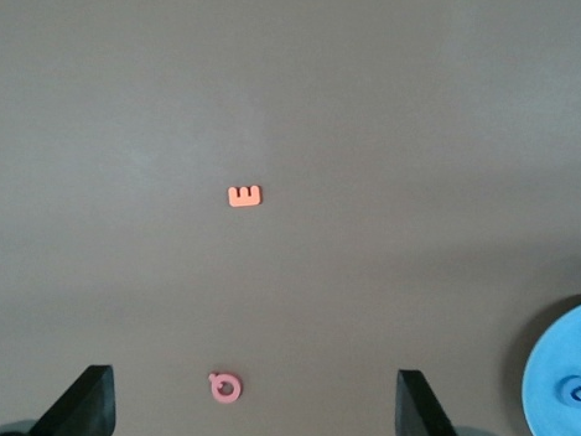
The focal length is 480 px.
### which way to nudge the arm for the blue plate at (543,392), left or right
Right.

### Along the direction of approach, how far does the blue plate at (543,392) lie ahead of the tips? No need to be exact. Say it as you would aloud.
Twelve inches.

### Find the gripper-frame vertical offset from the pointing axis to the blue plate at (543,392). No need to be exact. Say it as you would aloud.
Six inches down.

